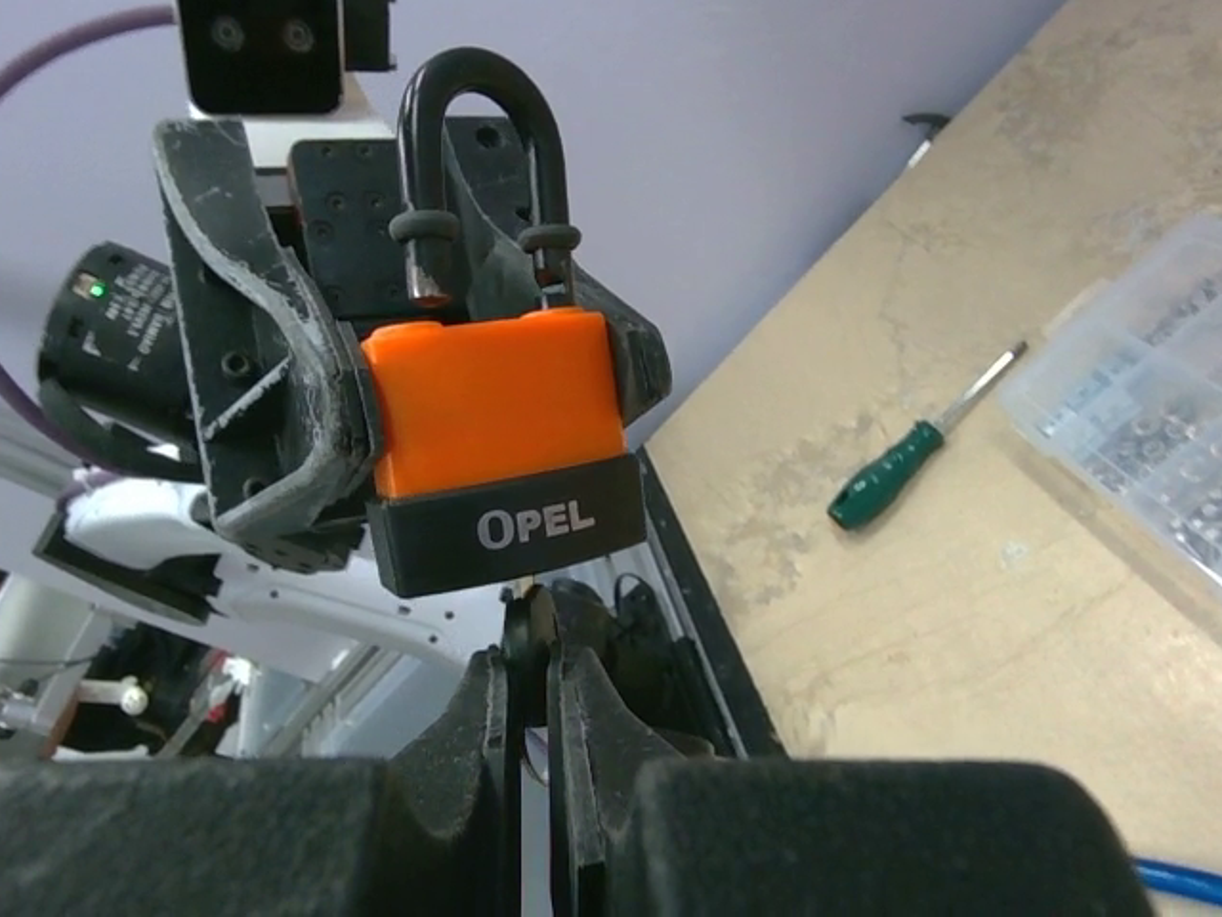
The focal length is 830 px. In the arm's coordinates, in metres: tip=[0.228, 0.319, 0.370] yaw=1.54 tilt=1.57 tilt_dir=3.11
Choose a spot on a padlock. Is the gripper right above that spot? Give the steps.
Padlock: at (505, 469)
Spot straight below the gripper: (540, 616)
Offset right in the image ≈ 0.020 m, after correcting for the viewing angle (in raw pixels, the point is left of the landing spot)
Offset up in the image ≈ 0.008 m
Image right, in the arm's axes = (cos(yaw), sin(yaw)) = (cos(1.54), sin(1.54)) = (0.031, 1.000)
Image up, in the arm's axes = (-sin(yaw), cos(yaw)) = (-1.000, 0.031)
Move = offset right · image right + offset up · image up = 0.020 · (0.031, 1.000) + 0.008 · (-1.000, 0.031) = (-0.007, 0.020) m
Target = tip + move = (0.228, 0.319) + (-0.007, 0.020) = (0.221, 0.339) m
Length of the move = √((-0.007)² + 0.020²) = 0.021 m
Lined up (within 0.02 m)? 0.021 ≥ 0.02, so no
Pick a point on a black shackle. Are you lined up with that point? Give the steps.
Black shackle: at (461, 71)
Spot straight below the gripper: (540, 616)
Offset right in the image ≈ 0.051 m, after correcting for the viewing angle (in raw pixels, the point is left of the landing spot)
Offset up in the image ≈ 0.048 m
Image right, in the arm's axes = (cos(yaw), sin(yaw)) = (cos(1.54), sin(1.54)) = (0.031, 1.000)
Image up, in the arm's axes = (-sin(yaw), cos(yaw)) = (-1.000, 0.031)
Move = offset right · image right + offset up · image up = 0.051 · (0.031, 1.000) + 0.048 · (-1.000, 0.031) = (-0.046, 0.052) m
Target = tip + move = (0.228, 0.319) + (-0.046, 0.052) = (0.182, 0.371) m
Length of the move = √((-0.046)² + 0.052²) = 0.069 m
Lined up (within 0.02 m)? 0.069 ≥ 0.02, so no
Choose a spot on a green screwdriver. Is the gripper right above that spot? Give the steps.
Green screwdriver: at (871, 491)
Spot straight below the gripper: (540, 616)
Offset right in the image ≈ -0.069 m, after correcting for the viewing angle (in raw pixels, the point is right of the landing spot)
Offset up in the image ≈ 0.272 m
Image right, in the arm's axes = (cos(yaw), sin(yaw)) = (cos(1.54), sin(1.54)) = (0.031, 1.000)
Image up, in the arm's axes = (-sin(yaw), cos(yaw)) = (-1.000, 0.031)
Move = offset right · image right + offset up · image up = -0.069 · (0.031, 1.000) + 0.272 · (-1.000, 0.031) = (-0.274, -0.061) m
Target = tip + move = (0.228, 0.319) + (-0.274, -0.061) = (-0.046, 0.258) m
Length of the move = √((-0.274)² + (-0.061)²) = 0.281 m
Lined up (within 0.02 m)? 0.281 ≥ 0.02, so no
